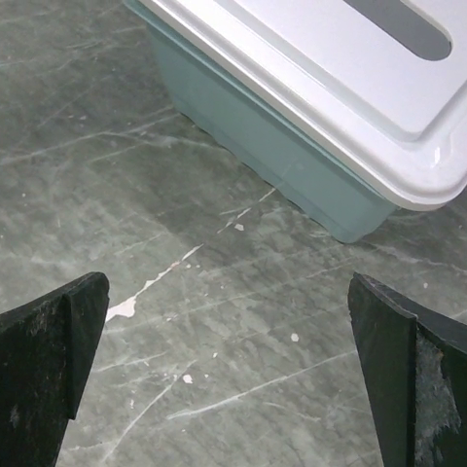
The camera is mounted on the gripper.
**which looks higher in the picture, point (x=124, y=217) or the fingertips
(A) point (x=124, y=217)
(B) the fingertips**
(A) point (x=124, y=217)

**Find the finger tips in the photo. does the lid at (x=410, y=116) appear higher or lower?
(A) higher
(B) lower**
(A) higher

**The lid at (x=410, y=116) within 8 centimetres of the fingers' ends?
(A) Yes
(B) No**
(B) No

